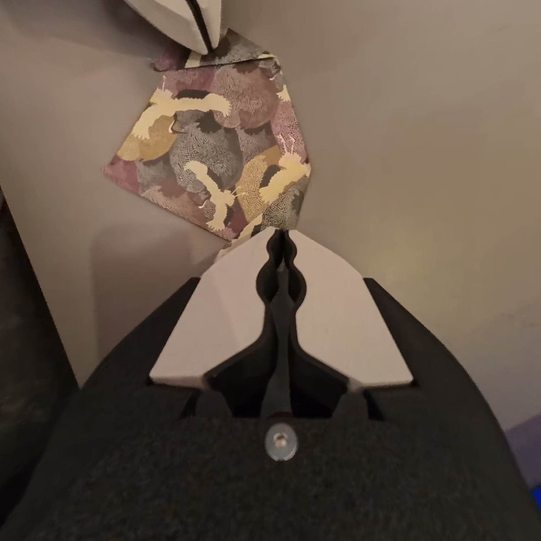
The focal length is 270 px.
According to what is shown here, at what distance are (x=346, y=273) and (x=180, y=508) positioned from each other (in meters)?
0.074

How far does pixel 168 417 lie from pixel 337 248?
11.2 cm

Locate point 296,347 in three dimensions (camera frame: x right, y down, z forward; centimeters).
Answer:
(0.7, 2.0, 7.2)

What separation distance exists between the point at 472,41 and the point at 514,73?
3.0 centimetres

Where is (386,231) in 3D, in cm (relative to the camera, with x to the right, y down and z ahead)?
(6.4, -2.2, 14.3)

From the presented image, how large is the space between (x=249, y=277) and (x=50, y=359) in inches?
5.43

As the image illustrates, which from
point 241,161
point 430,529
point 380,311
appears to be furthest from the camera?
point 241,161

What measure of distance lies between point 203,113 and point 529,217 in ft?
0.617

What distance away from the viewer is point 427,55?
13.9 centimetres

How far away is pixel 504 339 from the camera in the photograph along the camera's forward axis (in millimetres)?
141

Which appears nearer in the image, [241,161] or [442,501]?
[442,501]

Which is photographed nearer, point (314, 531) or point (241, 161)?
point (314, 531)

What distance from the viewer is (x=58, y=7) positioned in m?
0.148

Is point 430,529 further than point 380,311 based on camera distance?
No

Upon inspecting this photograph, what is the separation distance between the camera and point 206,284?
9.2cm

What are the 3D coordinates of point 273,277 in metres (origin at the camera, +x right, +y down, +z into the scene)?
(0.001, 0.002, 0.106)

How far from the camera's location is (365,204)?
0.143 m

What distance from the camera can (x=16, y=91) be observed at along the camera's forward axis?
0.150m

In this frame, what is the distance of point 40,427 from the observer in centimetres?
16.3

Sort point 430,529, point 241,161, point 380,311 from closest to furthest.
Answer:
point 430,529 → point 380,311 → point 241,161

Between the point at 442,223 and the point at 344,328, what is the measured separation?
0.351ft

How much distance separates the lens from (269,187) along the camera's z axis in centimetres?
14.6

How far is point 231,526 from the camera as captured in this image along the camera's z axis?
43 millimetres
